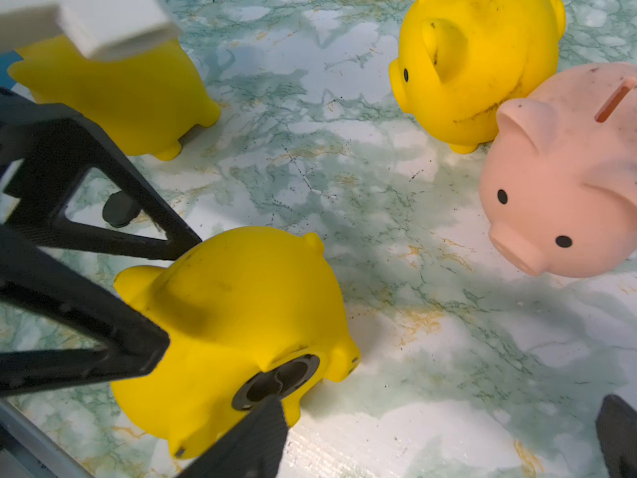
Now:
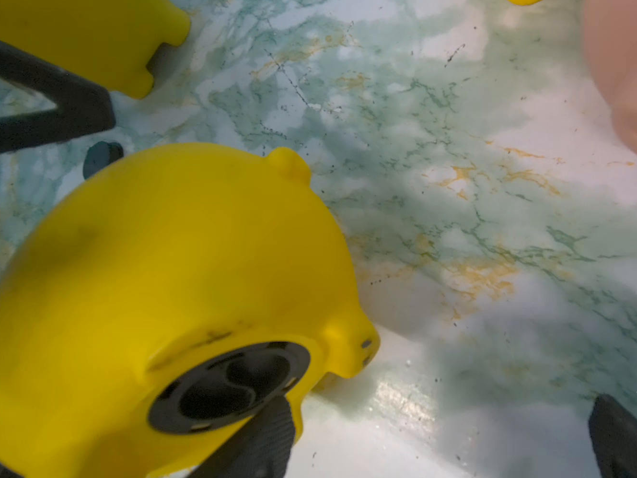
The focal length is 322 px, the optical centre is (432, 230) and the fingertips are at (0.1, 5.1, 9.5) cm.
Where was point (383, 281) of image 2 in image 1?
[355, 317]
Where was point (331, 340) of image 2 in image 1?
[335, 356]
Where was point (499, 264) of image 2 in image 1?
[432, 310]
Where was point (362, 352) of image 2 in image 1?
[350, 365]
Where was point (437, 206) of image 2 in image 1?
[397, 270]
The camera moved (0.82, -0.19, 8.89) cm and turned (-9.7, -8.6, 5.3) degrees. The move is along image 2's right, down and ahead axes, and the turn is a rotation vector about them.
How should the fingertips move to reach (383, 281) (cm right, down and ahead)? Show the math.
Match in image 1: (355, 317)
Lens distortion: small
Corrected for the turn = (355, 317) rotated by (9.7, 8.6, -5.3) degrees = (412, 263)
Disparity in x = 412 - 383 = 29 px
Pixels from centre = 412 - 432 = -20 px
Depth = (focal length * move right - pixels from centre * move ahead) / disparity = (322 * 0.82 - (-20) * 8.89) / 29 = (264.04 - (-177.8)) / 29 = 441.84 / 29 = 15.2 cm
Right of the camera ≈ -2.3 cm
Down from the camera ≈ 2.2 cm
From the fingertips = (right, down, depth) - fingertips = (-2.3, 2.2, 15.2) - (0.1, 5.1, 9.5) = (-2.4, -2.9, 5.7) cm
Between the fingers? no
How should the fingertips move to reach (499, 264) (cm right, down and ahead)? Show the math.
Match in image 1: (432, 310)
Lens distortion: small
Corrected for the turn = (432, 310) rotated by (9.7, 8.6, -5.3) degrees = (485, 252)
Disparity in x = 485 - 499 = -14 px
Pixels from centre = 485 - 432 = 53 px
Depth = (focal length * move right - pixels from centre * move ahead) / disparity = (322 * 0.82 - 53 * 8.89) / (-14) = (264.04 - 471.17) / (-14) = -207.13 / (-14) = 14.8 cm
Right of the camera ≈ 3.1 cm
Down from the camera ≈ 1.4 cm
From the fingertips = (right, down, depth) - fingertips = (3.1, 1.4, 14.8) - (0.1, 5.1, 9.5) = (3.0, -3.7, 5.3) cm
Between the fingers? no
